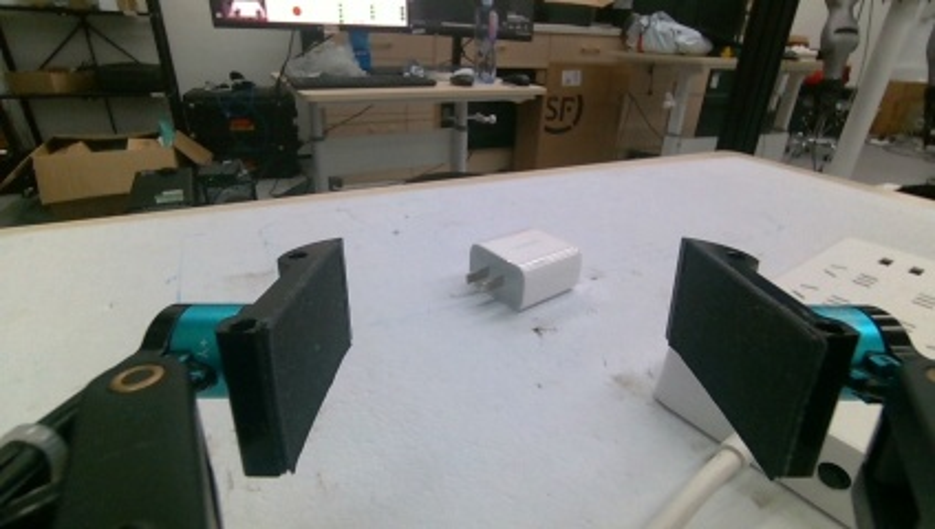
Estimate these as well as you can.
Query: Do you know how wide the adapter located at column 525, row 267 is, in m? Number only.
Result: 0.061
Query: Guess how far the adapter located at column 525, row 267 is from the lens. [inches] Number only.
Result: 10.2
